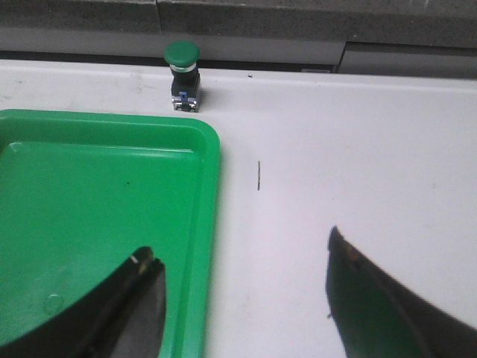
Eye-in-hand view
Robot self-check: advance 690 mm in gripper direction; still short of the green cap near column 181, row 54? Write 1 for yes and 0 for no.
0
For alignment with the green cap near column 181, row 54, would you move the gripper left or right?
left
